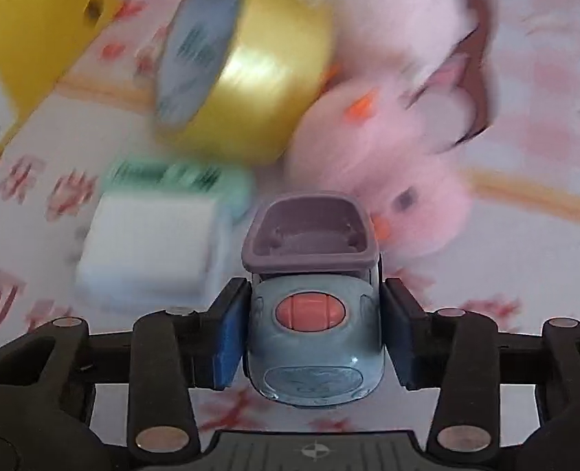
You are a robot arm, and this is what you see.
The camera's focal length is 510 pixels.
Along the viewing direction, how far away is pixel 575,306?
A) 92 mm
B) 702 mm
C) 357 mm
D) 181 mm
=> D
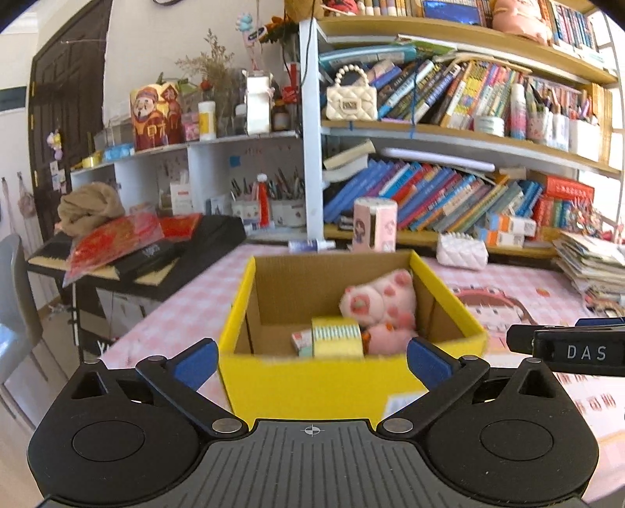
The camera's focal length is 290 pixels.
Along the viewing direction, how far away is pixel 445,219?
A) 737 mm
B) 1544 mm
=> A
